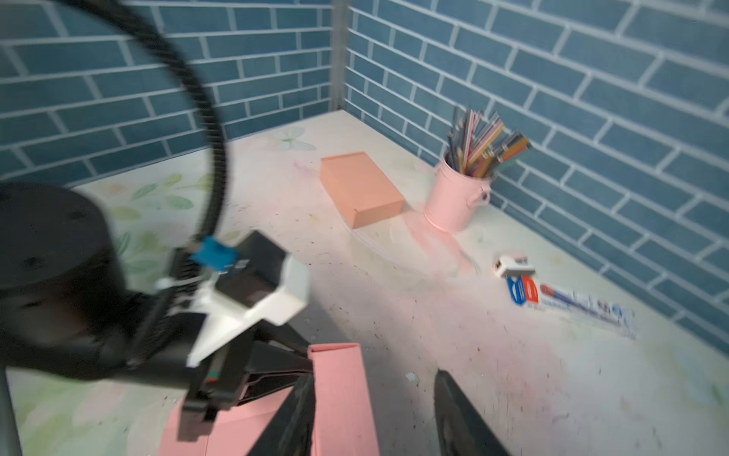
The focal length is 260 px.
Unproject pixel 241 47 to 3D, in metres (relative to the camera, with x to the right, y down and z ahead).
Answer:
(-0.275, -0.380, 0.548)

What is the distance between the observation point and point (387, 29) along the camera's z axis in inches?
23.99

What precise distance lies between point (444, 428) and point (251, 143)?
2.096 ft

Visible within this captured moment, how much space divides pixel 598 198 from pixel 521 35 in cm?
30.3

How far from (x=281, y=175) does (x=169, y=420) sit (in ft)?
1.31

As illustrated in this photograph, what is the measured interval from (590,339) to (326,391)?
1.401 feet

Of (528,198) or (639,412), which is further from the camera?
(528,198)

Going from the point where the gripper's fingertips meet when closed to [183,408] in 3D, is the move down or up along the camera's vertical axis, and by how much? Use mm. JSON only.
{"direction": "down", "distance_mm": 43}

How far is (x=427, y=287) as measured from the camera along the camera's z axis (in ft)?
1.33

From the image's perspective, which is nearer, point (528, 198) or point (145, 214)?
point (145, 214)

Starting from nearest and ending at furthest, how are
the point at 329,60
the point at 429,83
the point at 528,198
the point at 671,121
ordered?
the point at 671,121
the point at 528,198
the point at 429,83
the point at 329,60

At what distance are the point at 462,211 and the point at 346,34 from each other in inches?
22.30

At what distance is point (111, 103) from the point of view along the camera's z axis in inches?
17.74

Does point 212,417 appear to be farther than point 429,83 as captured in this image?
No

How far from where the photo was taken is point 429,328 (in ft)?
1.19

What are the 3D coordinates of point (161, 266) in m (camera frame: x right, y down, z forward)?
(-0.292, 0.037, 0.360)

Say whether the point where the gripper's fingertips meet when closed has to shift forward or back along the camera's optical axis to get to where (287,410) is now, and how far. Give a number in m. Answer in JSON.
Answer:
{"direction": "back", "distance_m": 0.019}

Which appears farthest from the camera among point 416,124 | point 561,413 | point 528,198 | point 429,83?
point 416,124

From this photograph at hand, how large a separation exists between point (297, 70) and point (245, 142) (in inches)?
9.55

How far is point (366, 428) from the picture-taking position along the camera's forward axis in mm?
175

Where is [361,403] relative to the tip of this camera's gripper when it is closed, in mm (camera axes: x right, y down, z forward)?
(-6, 60, 90)

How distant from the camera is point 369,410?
183 millimetres

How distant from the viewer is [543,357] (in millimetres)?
363

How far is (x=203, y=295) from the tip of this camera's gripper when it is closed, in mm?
113

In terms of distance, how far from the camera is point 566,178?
49.0 cm

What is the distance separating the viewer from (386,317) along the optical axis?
0.36 meters

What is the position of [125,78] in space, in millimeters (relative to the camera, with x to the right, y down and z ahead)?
(-424, -260, 446)
